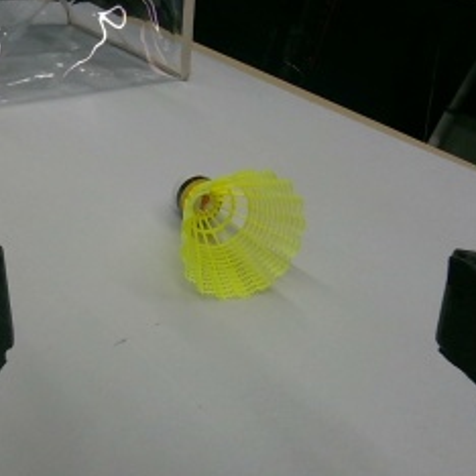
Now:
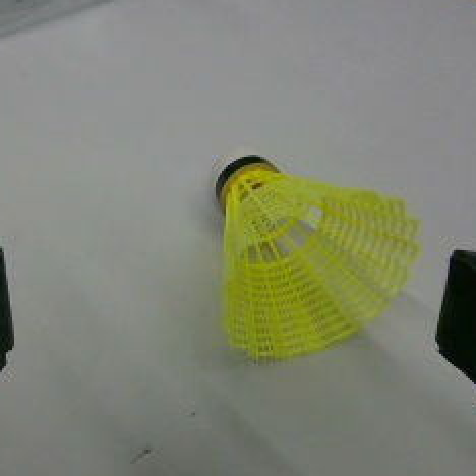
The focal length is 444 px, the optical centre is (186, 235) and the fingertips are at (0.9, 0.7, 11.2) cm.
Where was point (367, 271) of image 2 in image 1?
[275, 245]
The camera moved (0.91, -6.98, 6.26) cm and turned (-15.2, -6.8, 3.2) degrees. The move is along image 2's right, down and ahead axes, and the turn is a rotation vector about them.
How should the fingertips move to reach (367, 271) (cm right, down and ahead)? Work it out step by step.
Match in image 1: (275, 245)
Lens distortion: small
Without the rotation = (275, 245) rotated by (15.2, 6.8, -3.2) degrees = (333, 116)
Shift in y = 116 - 271 = -155 px
Pixels from centre = 116 - 235 = -119 px
Depth = (focal length × move down - pixels from centre × move ahead) / shift = (444 × (-6.98) - (-119) × 6.26) / (-155) = (-3099.12 - (-744.94)) / (-155) = -2354.18 / (-155) = 15.2 cm
Right of the camera = (x - centre x) × depth / focal length = (367 - 186) × 15.2 / 444 = 6.2 cm
Down from the camera = (y - centre y) × depth / focal length = (271 - 235) × 15.2 / 444 = 1.2 cm
Offset = (right, down, depth) - fingertips = (6.2, 1.2, 15.2) - (0.9, 0.7, 11.2) = (5.3, 0.5, 4.0) cm
Between the fingers? no
